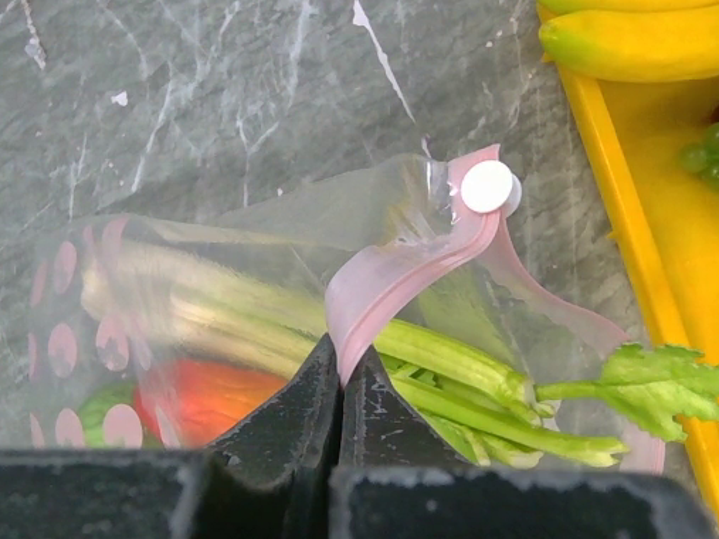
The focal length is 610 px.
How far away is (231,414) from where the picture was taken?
11.97 inches

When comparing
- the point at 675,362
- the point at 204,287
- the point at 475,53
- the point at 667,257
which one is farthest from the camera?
the point at 475,53

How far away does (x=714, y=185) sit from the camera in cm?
37.3

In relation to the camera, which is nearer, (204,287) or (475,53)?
(204,287)

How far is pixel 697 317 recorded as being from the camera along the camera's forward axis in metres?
0.367

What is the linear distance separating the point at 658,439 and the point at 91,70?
0.425 m

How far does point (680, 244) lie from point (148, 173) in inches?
13.83

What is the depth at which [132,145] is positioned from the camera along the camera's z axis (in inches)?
16.83

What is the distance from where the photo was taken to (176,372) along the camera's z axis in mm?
333

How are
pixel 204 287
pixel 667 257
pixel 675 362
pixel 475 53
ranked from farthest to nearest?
pixel 475 53 > pixel 667 257 > pixel 204 287 > pixel 675 362

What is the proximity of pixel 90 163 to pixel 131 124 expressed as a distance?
39 millimetres

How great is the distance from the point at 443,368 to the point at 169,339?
0.164 meters

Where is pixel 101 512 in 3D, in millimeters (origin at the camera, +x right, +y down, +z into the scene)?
(-14, 13, 33)

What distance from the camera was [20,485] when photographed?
1.32 inches

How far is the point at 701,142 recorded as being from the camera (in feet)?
1.212

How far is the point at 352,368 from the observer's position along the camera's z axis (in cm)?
11.7

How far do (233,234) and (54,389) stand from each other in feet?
0.503

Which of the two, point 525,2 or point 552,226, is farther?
point 525,2

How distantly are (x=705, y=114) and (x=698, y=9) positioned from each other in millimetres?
84

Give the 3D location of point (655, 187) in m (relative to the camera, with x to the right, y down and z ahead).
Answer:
(0.188, -0.052, 0.382)

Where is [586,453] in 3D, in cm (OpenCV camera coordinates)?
(9.0, 7.3, 23.8)

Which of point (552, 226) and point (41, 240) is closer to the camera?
point (552, 226)

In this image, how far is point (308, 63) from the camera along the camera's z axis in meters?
0.425
